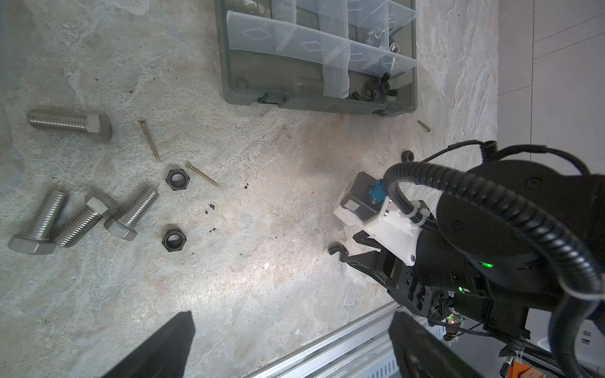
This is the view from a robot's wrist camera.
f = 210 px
Increasing the gripper's distance from the brass screw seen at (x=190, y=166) requires a lateral move to the right.
To line the grey-green organizer case seen at (x=261, y=77) up with the gripper, the robot's other arm would have to move it in this image to the right.
Toward the brass screw, the grey-green organizer case seen at (x=261, y=77) must move in the image in this vertical direction: down.
